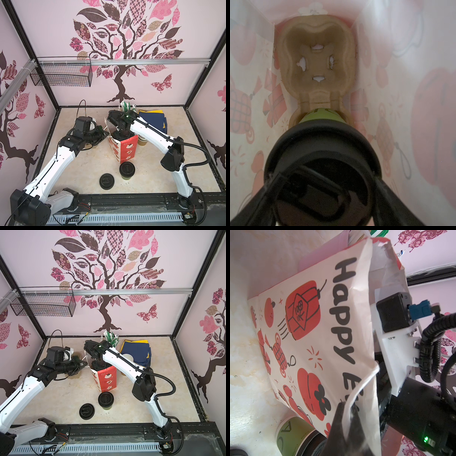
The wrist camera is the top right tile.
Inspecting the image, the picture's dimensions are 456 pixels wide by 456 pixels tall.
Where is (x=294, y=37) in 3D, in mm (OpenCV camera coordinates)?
(-64, -93, 154)

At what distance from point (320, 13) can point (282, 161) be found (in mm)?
156

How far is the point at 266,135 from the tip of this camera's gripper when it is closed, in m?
0.099

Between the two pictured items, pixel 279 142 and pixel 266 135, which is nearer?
pixel 279 142

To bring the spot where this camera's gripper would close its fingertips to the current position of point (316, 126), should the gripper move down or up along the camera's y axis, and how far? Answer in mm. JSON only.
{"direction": "up", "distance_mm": 38}

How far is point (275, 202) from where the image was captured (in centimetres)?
6.4

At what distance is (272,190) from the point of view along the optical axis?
6.0cm

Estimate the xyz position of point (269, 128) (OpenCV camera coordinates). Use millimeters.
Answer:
(-99, 19, 158)

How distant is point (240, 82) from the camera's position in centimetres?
10.0

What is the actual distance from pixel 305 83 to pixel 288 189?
13.8 cm

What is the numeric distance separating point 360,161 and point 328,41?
0.158 meters

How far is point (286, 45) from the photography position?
0.152 m

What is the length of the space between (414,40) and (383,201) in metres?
0.084

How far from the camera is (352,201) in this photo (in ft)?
0.252

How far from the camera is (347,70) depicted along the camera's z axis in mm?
174

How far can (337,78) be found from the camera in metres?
0.184

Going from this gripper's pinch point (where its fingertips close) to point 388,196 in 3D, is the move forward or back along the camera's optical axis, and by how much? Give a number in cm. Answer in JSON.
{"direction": "back", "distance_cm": 2.7}

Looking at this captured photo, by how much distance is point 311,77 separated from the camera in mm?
181

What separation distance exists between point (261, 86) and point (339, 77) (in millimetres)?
103

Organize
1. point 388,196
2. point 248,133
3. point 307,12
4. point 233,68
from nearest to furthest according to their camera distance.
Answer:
1. point 388,196
2. point 233,68
3. point 248,133
4. point 307,12

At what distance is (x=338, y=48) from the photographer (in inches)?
6.78

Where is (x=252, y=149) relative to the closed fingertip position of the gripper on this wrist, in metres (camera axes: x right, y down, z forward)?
(-0.078, -0.011, 0.023)

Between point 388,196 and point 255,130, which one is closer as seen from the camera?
point 388,196

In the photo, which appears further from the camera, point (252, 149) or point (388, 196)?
point (252, 149)

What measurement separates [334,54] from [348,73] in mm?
34

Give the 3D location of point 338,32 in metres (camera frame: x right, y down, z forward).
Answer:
(-0.007, -0.097, 0.160)

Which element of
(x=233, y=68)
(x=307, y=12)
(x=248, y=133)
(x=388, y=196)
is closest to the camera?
(x=388, y=196)
